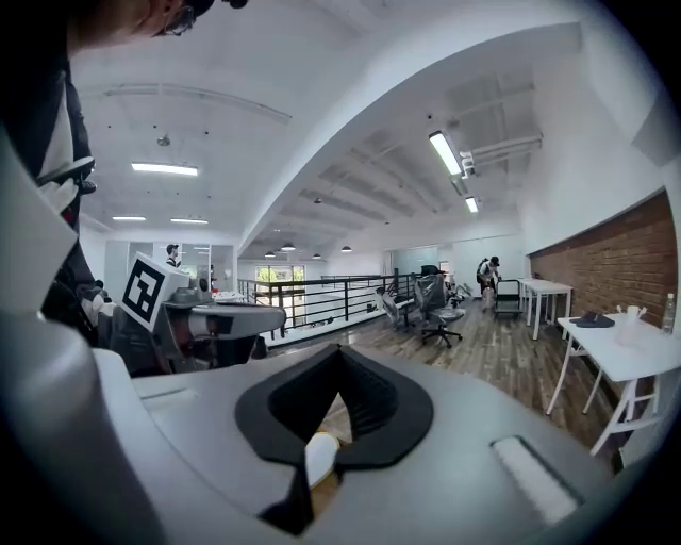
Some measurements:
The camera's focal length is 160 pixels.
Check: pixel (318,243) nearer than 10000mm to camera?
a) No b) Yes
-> b) Yes
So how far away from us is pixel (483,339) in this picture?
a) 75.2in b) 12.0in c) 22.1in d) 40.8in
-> a) 75.2in
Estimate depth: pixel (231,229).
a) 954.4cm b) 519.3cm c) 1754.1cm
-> b) 519.3cm
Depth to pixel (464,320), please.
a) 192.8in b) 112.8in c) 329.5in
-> b) 112.8in
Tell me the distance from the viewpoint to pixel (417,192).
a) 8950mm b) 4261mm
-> b) 4261mm
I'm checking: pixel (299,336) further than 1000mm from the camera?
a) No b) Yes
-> b) Yes
